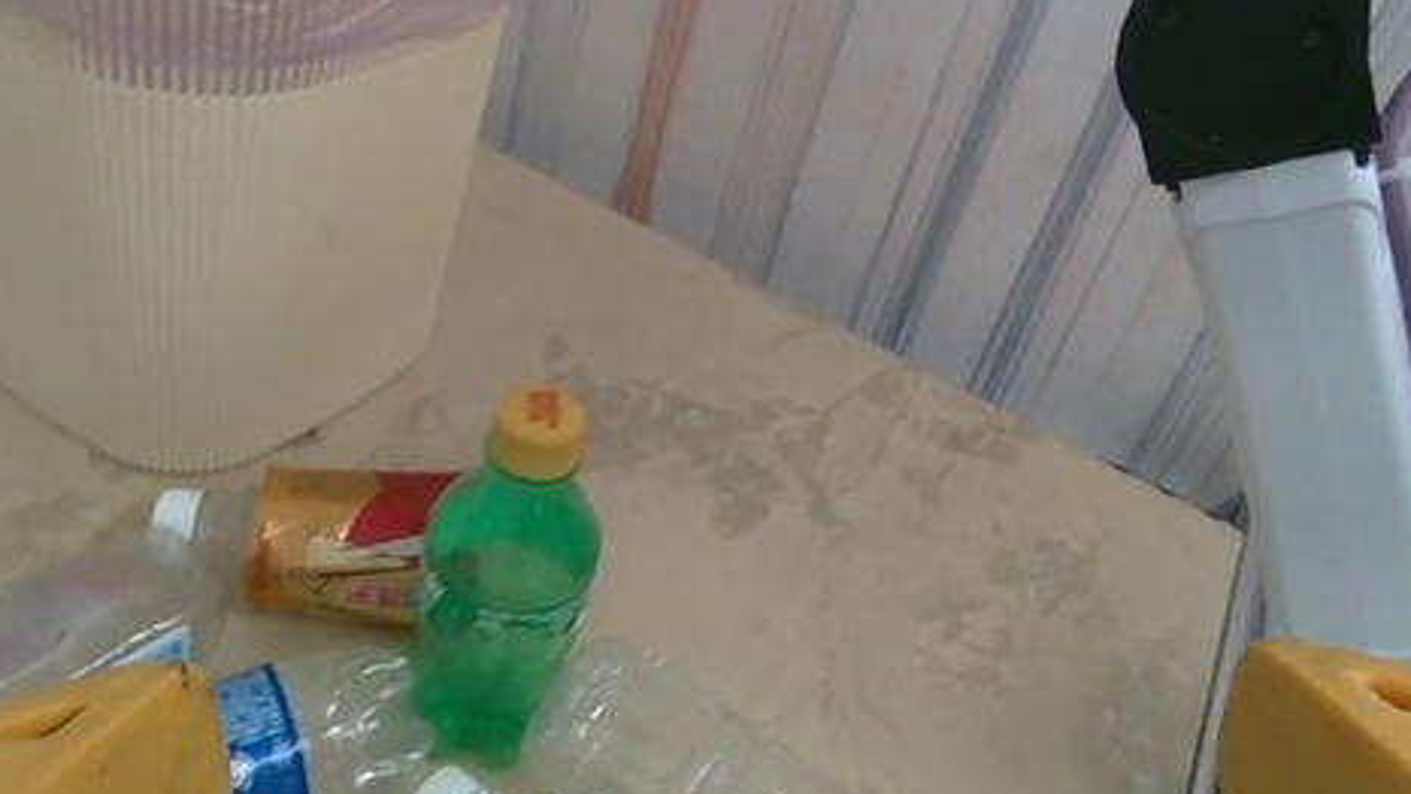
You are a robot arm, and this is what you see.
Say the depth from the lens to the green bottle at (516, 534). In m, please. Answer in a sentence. The green bottle at (516, 534) has a depth from the camera of 0.392 m.
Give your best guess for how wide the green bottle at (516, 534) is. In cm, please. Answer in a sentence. The green bottle at (516, 534) is roughly 5.7 cm across.
